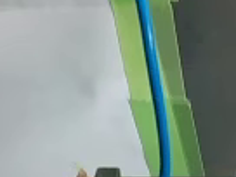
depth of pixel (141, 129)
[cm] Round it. 36 centimeters
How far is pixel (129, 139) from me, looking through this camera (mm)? 372 millimeters
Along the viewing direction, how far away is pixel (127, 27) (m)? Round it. 0.32 meters
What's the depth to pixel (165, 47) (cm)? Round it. 32 centimeters
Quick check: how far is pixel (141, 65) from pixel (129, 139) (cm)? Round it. 7 centimeters
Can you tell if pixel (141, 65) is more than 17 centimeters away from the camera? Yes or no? Yes
